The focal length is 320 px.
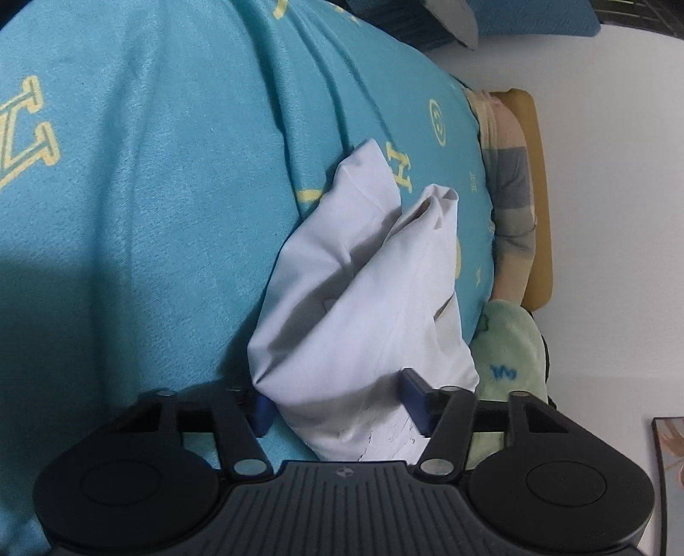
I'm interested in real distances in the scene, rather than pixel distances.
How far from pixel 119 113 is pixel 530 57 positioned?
4.481 feet

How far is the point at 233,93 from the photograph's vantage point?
13.2 centimetres

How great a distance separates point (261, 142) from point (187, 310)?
0.094m

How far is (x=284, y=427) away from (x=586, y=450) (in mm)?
141

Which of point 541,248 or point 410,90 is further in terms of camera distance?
point 541,248

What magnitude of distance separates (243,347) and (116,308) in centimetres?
6.6

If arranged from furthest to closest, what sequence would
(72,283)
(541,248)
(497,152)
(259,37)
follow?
(541,248) > (497,152) > (259,37) > (72,283)

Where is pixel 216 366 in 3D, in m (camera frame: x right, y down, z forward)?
(-0.058, 0.031, 0.135)

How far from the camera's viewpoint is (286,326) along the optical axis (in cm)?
14.5

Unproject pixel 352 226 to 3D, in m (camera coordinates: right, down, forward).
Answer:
(0.004, -0.042, 0.182)

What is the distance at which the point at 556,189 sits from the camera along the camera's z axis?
98.0cm

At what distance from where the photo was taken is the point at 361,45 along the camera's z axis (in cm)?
23.5

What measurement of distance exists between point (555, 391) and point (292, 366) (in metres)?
1.448

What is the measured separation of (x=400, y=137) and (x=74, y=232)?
0.296m

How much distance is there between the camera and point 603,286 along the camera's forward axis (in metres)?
1.002

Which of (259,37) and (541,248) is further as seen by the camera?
(541,248)

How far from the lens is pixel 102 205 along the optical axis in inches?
3.41

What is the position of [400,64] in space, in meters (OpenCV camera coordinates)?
(0.069, -0.287, 0.311)

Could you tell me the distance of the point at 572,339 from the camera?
115.6cm

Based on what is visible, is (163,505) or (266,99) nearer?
(163,505)

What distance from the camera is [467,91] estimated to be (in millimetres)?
608

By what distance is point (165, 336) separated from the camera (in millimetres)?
114

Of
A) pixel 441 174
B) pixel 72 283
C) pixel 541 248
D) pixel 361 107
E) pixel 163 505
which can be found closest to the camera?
pixel 163 505
